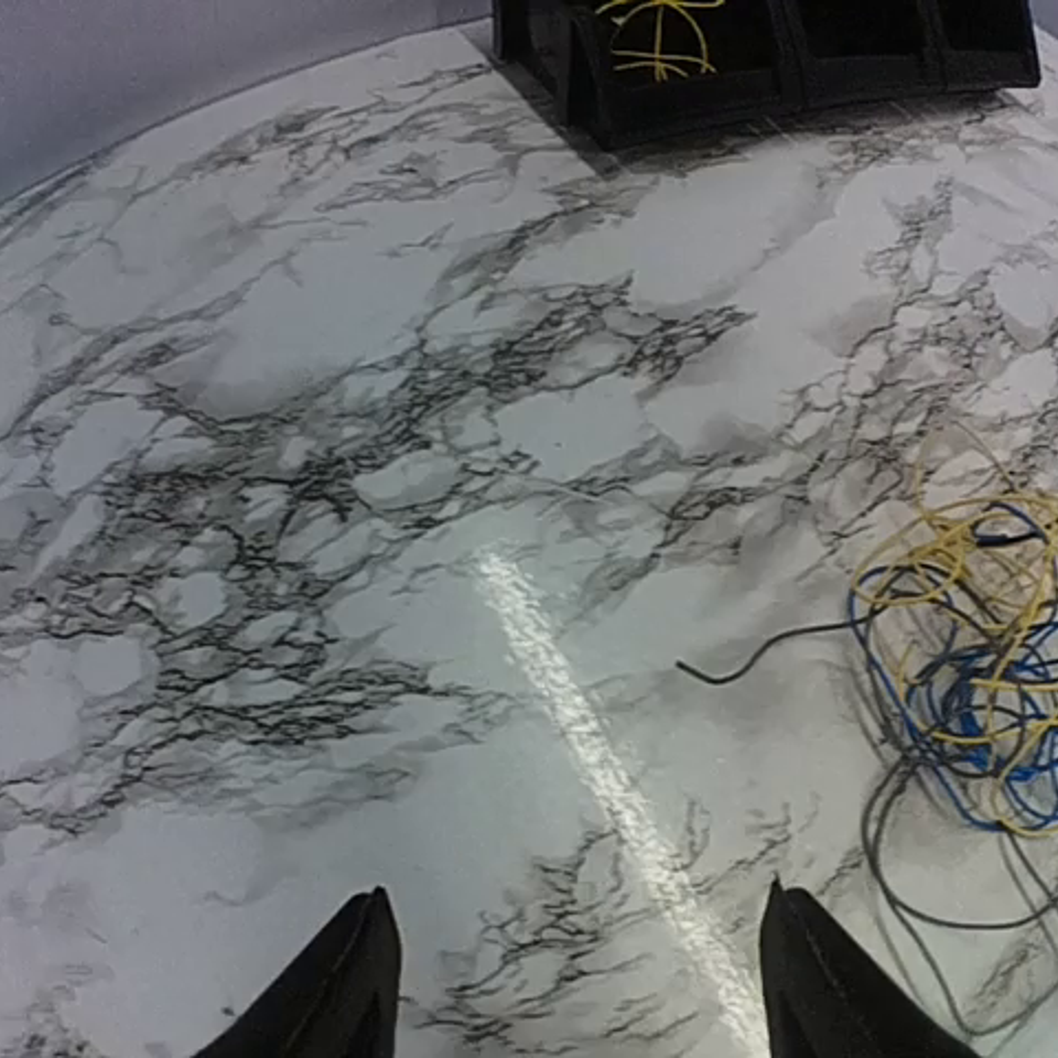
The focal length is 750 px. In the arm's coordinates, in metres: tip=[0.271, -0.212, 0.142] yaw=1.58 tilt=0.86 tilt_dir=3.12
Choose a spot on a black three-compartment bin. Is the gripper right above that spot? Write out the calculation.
Black three-compartment bin: pixel (635, 71)
Going straight down, the gripper lands at: (568, 895)
Error right in the picture ≈ 0.035 m
Error up in the picture ≈ 0.362 m
Picture right, in the arm's axes = (cos(yaw), sin(yaw)) = (cos(1.58), sin(1.58)) = (-0.009, 1.000)
Picture up, in the arm's axes = (-sin(yaw), cos(yaw)) = (-1.000, -0.009)
Move = error right · picture right + error up · picture up = 0.035 · (-0.009, 1.000) + 0.362 · (-1.000, -0.009) = (-0.362, 0.032) m
Target = tip + move = (0.271, -0.212) + (-0.362, 0.032) = (-0.091, -0.180) m
Distance to move = √((-0.362)² + 0.032²) = 0.363 m
Lined up (within 0.02 m)? 0.363 ≥ 0.02, so no
